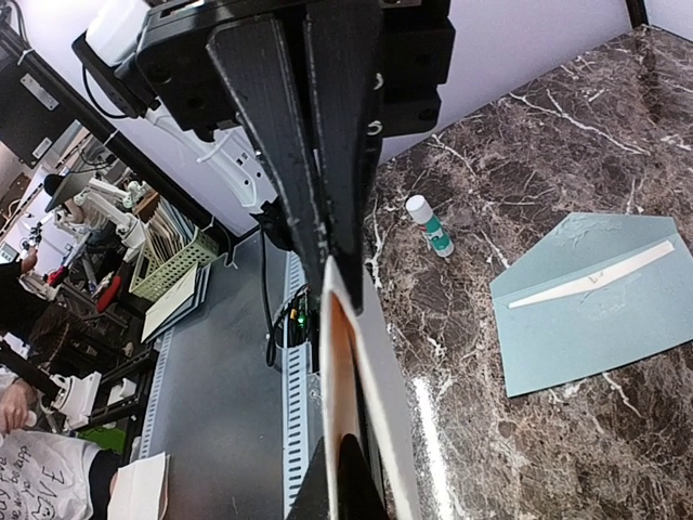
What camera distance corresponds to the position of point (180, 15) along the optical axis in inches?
3.42

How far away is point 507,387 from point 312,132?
1.009 feet

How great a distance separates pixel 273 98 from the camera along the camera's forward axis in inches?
3.22

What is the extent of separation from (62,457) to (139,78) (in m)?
0.901

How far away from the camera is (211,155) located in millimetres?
408

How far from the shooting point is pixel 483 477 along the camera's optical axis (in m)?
0.266

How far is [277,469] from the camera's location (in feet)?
1.281

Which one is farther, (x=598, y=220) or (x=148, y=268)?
(x=148, y=268)

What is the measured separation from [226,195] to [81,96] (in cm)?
36.6

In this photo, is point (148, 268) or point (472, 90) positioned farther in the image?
point (148, 268)

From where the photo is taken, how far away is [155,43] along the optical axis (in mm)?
83

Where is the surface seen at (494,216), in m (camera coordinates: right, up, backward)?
(0.197, 0.056, -0.432)

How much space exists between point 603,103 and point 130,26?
591mm

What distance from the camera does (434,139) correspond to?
1.974ft

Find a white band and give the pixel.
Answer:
(590, 280)

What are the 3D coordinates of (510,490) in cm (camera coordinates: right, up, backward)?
(14.5, -19.1, -24.5)

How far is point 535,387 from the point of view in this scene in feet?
0.934

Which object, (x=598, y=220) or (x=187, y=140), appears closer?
(x=598, y=220)
